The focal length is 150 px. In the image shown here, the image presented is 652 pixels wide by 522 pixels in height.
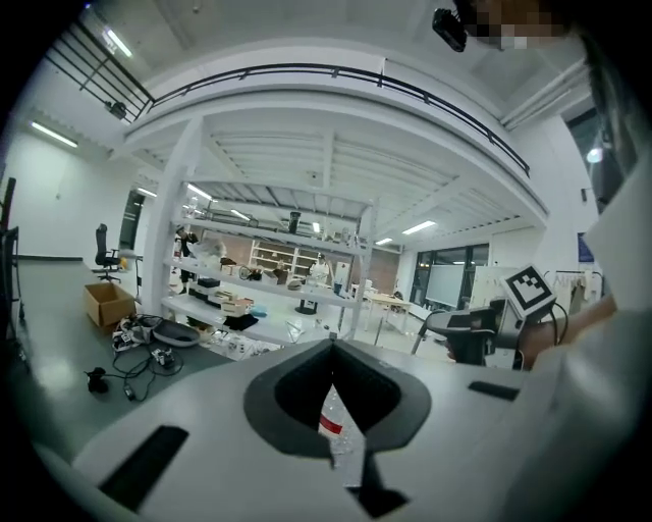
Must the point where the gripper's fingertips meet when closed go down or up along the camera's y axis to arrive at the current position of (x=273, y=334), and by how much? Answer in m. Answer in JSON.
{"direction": "down", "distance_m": 0.553}

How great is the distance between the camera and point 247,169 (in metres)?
2.667

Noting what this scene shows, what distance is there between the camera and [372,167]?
2.123m

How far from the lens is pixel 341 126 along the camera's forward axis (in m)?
1.257

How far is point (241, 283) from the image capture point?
1.144 m

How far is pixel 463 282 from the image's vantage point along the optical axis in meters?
3.425

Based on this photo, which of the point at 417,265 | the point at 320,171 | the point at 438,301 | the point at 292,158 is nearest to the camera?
the point at 292,158

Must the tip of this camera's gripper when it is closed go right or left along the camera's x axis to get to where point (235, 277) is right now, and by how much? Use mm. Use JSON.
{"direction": "left", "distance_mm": 787}

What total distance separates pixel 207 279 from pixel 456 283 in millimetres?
5527

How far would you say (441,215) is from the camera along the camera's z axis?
117.22 inches

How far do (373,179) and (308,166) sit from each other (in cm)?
116.1

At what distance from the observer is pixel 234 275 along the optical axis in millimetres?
1187

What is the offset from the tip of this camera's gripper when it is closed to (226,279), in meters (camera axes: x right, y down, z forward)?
(-0.872, 0.084, 1.034)

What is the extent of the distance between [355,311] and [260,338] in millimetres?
813

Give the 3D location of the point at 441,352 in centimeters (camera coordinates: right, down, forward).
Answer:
(224.5, 178.7, 243.4)

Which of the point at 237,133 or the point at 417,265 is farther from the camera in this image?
the point at 417,265

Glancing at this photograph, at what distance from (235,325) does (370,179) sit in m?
2.835

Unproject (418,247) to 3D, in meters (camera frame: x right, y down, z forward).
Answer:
(3.110, -0.575, 4.967)

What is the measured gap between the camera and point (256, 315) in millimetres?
1464

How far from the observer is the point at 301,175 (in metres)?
2.735

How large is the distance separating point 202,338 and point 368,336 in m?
2.837

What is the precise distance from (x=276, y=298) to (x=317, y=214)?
318.9cm

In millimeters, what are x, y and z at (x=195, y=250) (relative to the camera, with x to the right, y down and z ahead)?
(-1415, -139, 1308)

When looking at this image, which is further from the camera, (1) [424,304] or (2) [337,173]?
(1) [424,304]

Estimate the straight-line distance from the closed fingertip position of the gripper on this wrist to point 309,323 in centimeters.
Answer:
161.9

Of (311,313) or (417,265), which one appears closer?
(311,313)

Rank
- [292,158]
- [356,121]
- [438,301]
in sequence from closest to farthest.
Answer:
1. [356,121]
2. [292,158]
3. [438,301]
